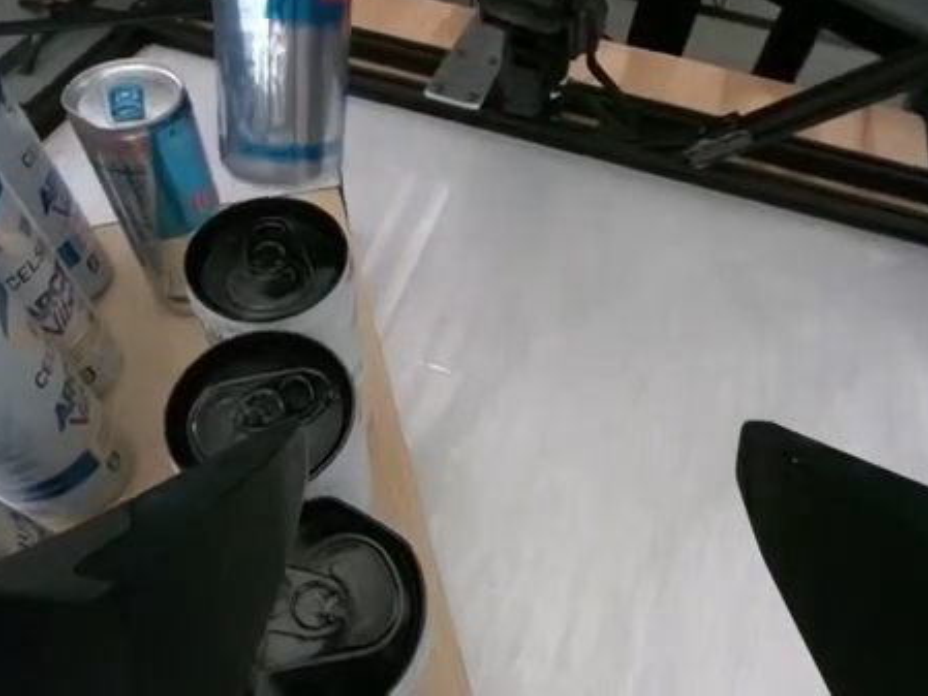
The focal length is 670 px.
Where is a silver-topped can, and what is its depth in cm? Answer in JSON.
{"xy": [127, 98], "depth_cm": 29.6}
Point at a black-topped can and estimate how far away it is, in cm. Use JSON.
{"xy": [269, 378], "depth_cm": 19.7}
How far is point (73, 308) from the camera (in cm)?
30.2
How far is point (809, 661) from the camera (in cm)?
34.6
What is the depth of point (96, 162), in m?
0.299
